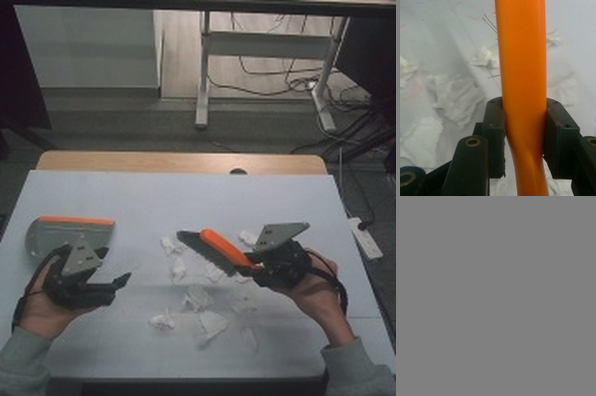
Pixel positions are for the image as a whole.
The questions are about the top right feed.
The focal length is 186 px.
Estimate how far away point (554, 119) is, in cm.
8.2
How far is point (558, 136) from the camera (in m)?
0.076
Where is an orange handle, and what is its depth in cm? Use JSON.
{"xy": [522, 64], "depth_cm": 8.3}
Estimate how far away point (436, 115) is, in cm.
20.7
